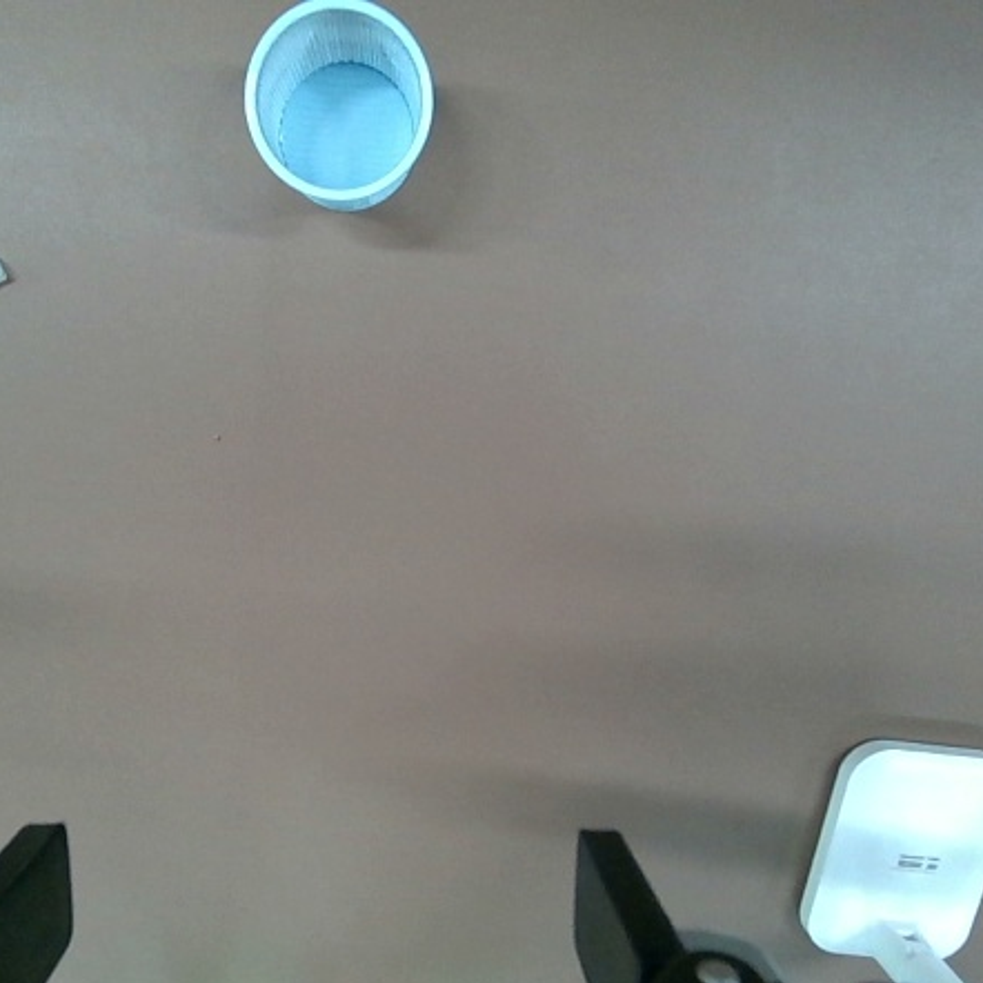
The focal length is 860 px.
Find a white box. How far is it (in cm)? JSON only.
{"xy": [908, 846], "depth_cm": 60.2}
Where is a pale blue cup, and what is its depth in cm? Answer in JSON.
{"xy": [336, 103], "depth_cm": 49.0}
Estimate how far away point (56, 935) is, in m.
0.143
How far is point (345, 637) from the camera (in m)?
0.581
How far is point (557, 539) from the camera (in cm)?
56.1
